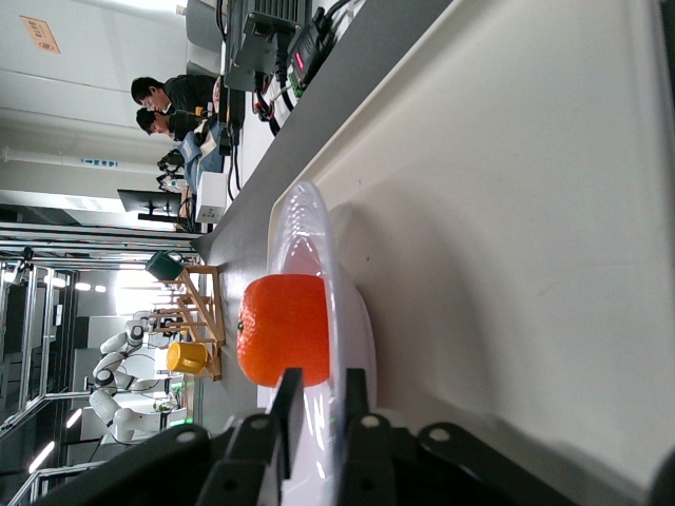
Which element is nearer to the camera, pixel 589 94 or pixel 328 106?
pixel 589 94

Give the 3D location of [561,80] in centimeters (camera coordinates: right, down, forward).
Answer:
(6.4, -5.1, 11.7)

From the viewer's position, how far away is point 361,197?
0.793 ft

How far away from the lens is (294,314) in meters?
0.209

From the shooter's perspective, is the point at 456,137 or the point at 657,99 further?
the point at 456,137

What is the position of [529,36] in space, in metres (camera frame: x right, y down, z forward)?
(0.061, -0.070, 0.130)

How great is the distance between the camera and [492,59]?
5.73 inches

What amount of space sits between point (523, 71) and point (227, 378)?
2.543 feet

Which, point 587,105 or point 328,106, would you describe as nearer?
point 587,105

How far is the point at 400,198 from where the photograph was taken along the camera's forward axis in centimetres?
19.9

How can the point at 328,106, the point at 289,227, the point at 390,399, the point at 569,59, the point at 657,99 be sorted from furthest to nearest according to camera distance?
1. the point at 328,106
2. the point at 289,227
3. the point at 390,399
4. the point at 569,59
5. the point at 657,99

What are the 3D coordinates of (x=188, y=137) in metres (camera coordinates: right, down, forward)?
(-0.442, -0.340, 1.180)

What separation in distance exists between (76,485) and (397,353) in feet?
0.437

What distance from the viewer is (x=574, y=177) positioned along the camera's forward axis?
0.366 feet

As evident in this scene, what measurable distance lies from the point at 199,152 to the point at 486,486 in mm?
1205

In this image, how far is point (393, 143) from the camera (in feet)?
0.683

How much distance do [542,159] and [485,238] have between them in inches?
1.28

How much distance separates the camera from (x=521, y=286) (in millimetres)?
127

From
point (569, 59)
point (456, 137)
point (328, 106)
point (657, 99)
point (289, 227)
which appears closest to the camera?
point (657, 99)

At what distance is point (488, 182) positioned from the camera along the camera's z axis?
0.143 meters

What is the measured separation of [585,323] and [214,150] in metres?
1.118

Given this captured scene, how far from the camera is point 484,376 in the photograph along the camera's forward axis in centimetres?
14.0

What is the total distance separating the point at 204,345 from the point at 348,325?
0.867 m
